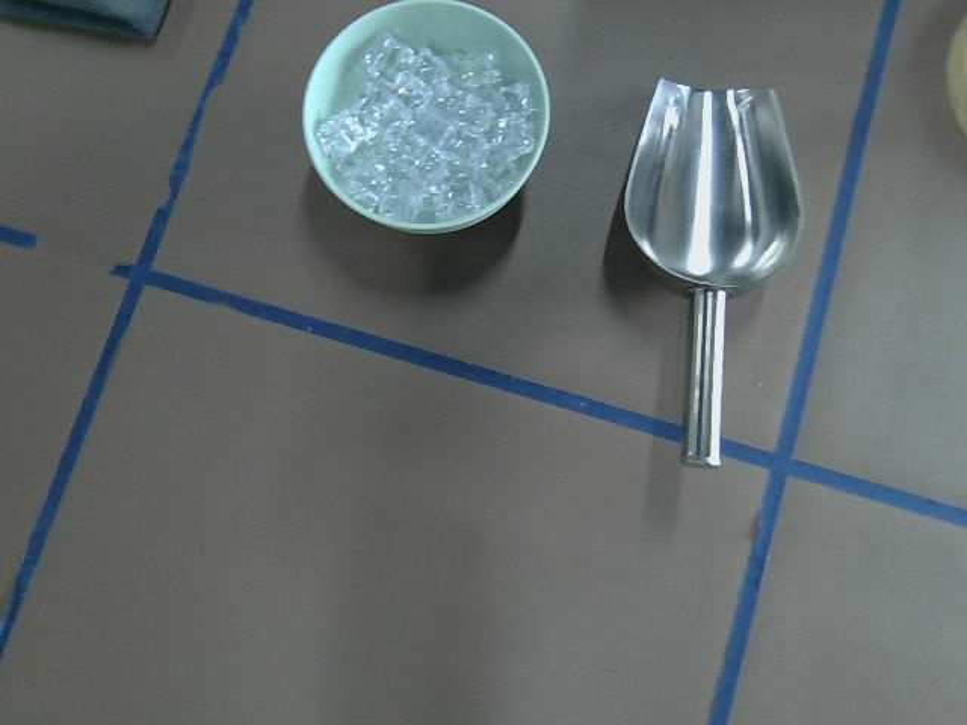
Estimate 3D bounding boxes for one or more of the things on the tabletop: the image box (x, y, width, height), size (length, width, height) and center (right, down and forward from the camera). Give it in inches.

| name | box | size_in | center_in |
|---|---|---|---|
| metal scoop | [624, 80, 177, 387] | [8.6, 3.6, 2.2] | [5.0, -2.1, 15.4] |

